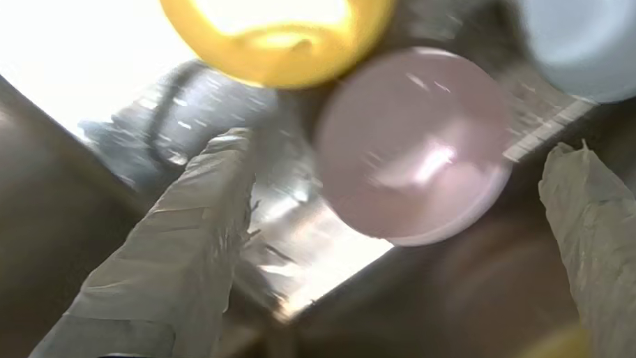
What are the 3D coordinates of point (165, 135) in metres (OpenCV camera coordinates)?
(-0.094, -0.027, 0.287)

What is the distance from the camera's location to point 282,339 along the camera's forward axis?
339mm

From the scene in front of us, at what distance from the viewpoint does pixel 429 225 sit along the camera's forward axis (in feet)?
0.934

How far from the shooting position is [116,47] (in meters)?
0.263

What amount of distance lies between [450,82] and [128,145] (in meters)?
0.199

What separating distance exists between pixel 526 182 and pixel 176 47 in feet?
0.792

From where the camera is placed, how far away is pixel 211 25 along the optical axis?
24.3 centimetres

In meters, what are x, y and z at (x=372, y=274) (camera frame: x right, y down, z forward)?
(0.042, 0.072, 0.337)

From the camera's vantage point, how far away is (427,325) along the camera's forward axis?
304 mm

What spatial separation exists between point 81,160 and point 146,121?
46 millimetres

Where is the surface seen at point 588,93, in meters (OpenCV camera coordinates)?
(0.164, -0.052, 0.258)

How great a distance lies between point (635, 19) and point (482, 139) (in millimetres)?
117

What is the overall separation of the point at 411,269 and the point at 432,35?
0.162m

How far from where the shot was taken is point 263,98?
28.4 centimetres

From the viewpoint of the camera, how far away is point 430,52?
0.800 ft

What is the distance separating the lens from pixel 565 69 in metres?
0.268

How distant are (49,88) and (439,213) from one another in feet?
0.799

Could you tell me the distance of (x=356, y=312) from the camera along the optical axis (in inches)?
12.82
